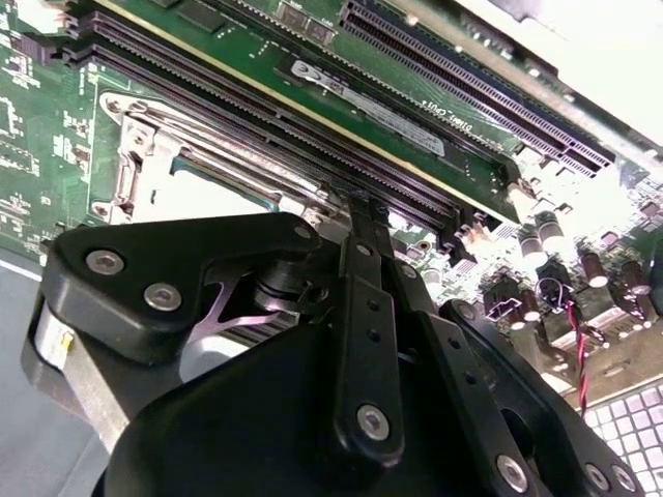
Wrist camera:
The spot at [128, 155] — depth?
Answer: ~0.152m
Compute the depth of the spot at [561, 325] in camera coordinates.
Answer: ~0.170m
Say how far the spot at [128, 155] is from the spot at [334, 259].
Answer: ~0.091m
what's the real distance the spot at [593, 195] to the spot at [524, 233]
Answer: ~0.026m
